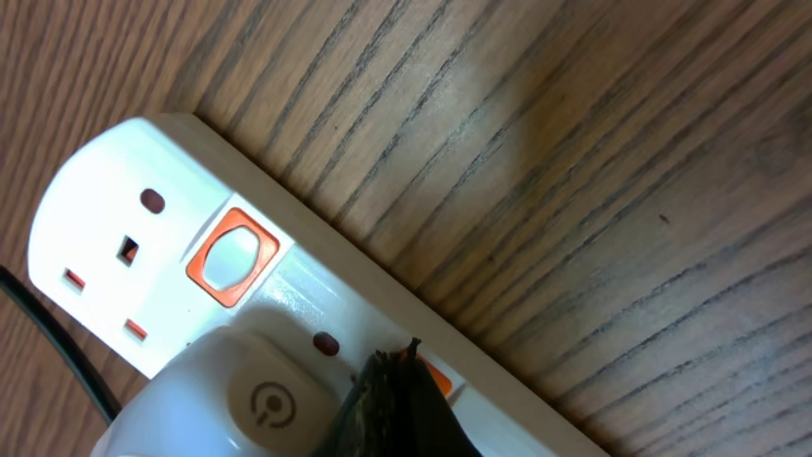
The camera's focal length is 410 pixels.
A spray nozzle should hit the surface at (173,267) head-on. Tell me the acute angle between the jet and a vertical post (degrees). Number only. 1
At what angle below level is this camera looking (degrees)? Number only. 67
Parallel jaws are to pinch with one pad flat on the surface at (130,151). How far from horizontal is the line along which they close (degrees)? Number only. 63
